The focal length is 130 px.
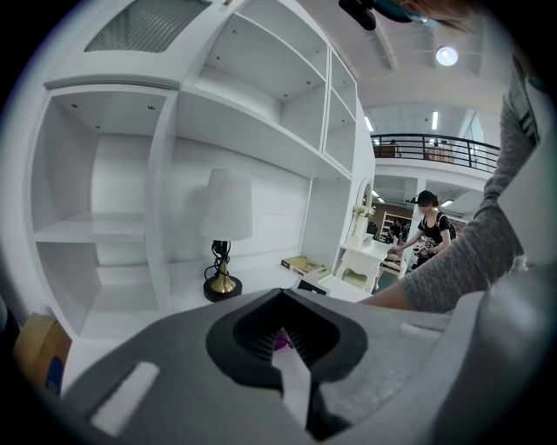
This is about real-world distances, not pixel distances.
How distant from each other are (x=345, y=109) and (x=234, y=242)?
2.563ft

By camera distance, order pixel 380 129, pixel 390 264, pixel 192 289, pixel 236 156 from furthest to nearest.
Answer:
pixel 380 129 → pixel 390 264 → pixel 236 156 → pixel 192 289

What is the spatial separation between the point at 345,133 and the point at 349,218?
0.98m

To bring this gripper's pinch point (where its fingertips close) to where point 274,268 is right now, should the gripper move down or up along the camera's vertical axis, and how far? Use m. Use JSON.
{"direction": "down", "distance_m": 0.173}

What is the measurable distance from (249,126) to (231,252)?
18.10 inches

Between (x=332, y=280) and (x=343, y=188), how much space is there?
47.2 cm

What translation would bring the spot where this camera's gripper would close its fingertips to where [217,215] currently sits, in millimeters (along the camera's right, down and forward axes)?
(-158, -75, 183)

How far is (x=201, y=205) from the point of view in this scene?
414 mm

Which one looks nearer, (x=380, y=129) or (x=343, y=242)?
(x=343, y=242)

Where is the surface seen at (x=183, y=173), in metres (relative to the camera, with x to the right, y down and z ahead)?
(-0.313, -0.164, 0.350)

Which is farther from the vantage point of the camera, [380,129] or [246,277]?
[380,129]

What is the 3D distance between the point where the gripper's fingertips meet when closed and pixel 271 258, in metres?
0.57

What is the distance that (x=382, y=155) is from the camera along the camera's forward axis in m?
3.09

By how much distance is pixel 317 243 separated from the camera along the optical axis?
73.5cm

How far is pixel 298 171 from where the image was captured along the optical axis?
62.7 centimetres

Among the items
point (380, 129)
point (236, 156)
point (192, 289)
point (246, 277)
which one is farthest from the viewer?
point (380, 129)

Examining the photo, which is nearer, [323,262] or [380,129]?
[323,262]

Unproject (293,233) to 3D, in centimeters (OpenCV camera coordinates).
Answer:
(7.7, 5.4, 76.7)

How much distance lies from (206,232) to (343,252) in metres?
1.42

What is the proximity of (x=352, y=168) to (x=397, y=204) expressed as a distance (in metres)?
6.13

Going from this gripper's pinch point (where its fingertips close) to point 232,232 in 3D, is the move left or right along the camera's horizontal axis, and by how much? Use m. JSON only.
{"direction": "left", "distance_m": 0.126}

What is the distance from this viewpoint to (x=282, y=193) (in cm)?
64.5

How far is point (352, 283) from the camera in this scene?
128.2 cm

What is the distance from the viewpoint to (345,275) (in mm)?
1383

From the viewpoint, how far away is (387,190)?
4144 millimetres

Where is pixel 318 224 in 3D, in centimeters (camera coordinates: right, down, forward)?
(21.7, 0.3, 72.8)

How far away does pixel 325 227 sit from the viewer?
2.290 feet
